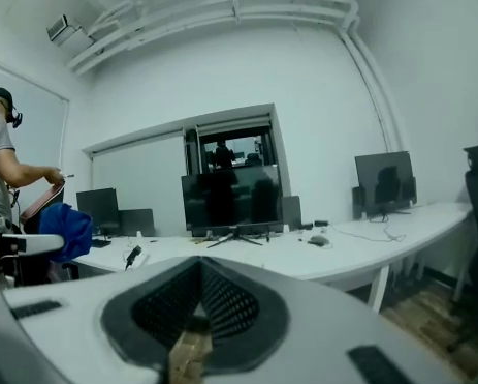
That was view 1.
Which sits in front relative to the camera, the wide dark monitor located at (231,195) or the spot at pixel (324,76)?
wide dark monitor located at (231,195)

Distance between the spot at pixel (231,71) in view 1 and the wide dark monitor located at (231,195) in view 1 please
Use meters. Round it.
1.2

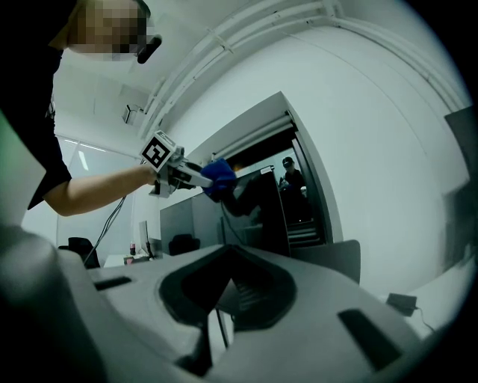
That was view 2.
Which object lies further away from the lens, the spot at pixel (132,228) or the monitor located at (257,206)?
spot at pixel (132,228)

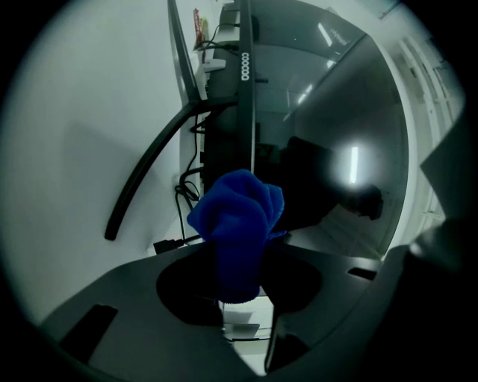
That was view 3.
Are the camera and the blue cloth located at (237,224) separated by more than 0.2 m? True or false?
false

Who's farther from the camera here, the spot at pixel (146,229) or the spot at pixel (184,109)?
spot at pixel (184,109)

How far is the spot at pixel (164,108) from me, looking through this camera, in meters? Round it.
0.1

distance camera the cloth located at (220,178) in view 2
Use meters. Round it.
0.3

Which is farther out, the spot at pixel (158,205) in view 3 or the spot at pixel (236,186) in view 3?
spot at pixel (158,205) in view 3

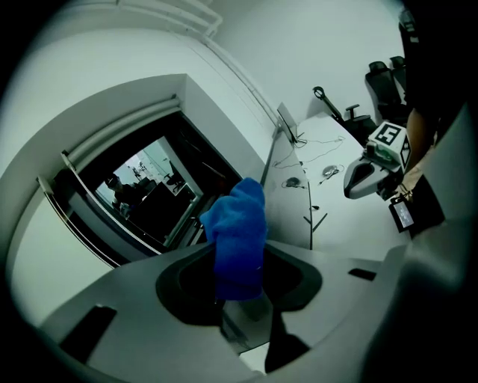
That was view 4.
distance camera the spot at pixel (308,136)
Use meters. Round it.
1.1

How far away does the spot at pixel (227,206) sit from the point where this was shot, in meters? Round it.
0.1

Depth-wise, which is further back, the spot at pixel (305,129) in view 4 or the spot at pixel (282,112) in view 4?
spot at pixel (305,129) in view 4

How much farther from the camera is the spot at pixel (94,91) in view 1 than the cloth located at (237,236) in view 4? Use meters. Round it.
1.2

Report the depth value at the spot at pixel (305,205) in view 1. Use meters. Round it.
1.2

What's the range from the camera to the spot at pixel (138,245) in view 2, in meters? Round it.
1.3

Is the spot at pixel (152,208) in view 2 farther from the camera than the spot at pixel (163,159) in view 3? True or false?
true

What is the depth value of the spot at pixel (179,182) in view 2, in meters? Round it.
0.3

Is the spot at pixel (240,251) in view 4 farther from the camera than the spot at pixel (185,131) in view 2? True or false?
false

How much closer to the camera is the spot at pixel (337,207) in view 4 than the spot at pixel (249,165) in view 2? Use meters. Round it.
0.5

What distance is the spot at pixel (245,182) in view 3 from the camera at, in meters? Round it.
0.1

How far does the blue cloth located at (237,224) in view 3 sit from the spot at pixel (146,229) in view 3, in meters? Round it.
0.1

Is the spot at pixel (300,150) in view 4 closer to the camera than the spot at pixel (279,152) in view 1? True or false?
true

